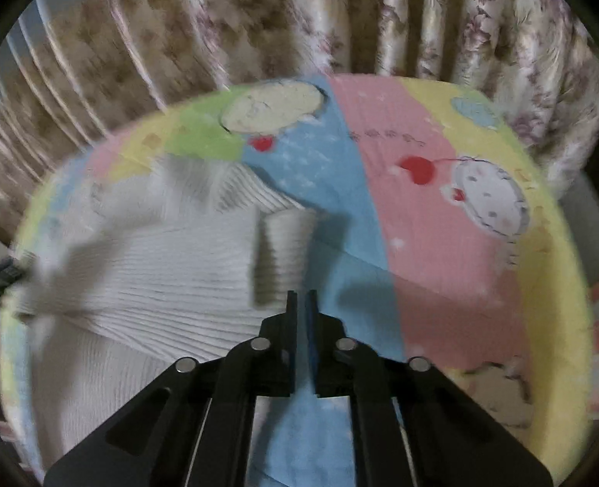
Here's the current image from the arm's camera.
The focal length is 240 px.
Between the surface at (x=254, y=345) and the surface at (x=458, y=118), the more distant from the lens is the surface at (x=458, y=118).
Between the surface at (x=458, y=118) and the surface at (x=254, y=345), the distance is 345 mm.
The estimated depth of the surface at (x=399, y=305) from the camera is 145 mm.
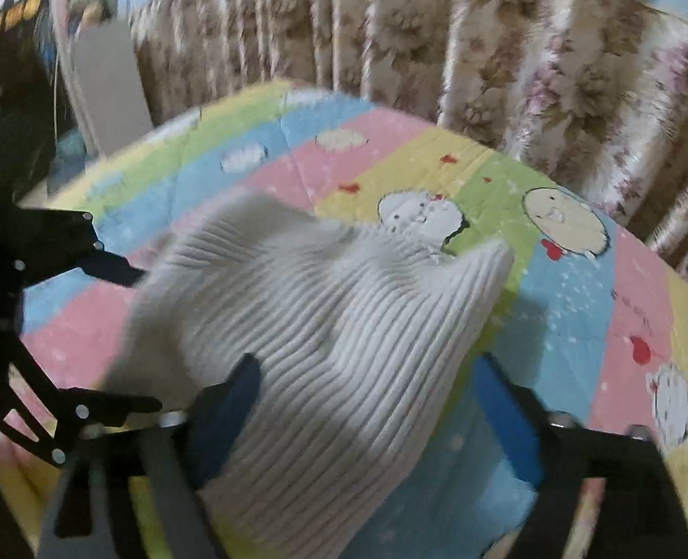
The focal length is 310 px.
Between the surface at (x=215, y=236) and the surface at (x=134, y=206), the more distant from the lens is the surface at (x=134, y=206).
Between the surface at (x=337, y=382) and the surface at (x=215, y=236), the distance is 126 mm.
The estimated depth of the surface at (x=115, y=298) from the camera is 256 mm.
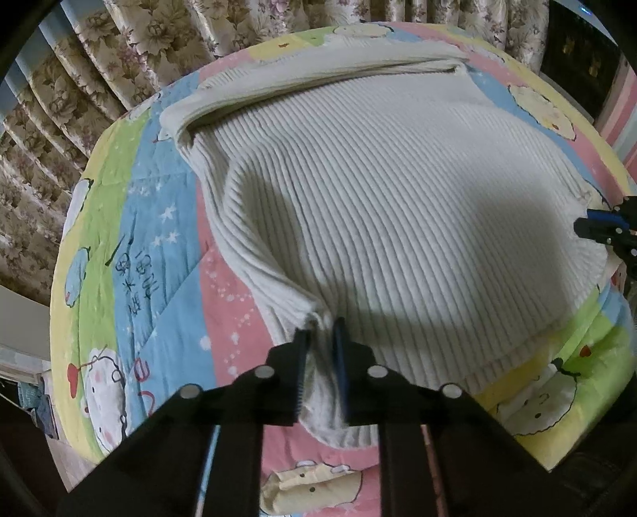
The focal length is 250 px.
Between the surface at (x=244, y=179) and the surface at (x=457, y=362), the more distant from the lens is the surface at (x=244, y=179).
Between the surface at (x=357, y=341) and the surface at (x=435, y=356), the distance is 44 mm.
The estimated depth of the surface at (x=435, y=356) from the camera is 114 mm.
